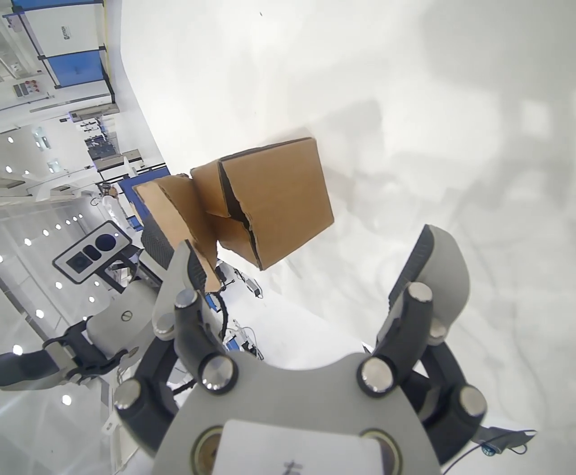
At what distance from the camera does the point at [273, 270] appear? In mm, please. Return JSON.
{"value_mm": 345}
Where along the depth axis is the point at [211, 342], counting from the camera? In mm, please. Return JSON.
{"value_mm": 69}
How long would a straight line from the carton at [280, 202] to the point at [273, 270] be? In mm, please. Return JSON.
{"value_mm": 205}
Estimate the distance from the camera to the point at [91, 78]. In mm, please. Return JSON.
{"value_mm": 3992}
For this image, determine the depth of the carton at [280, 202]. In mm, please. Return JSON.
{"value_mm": 160}
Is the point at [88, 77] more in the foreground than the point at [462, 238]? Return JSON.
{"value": false}
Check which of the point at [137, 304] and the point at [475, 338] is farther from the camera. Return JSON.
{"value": "point at [137, 304]"}
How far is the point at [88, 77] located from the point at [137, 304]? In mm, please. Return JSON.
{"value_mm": 6462}
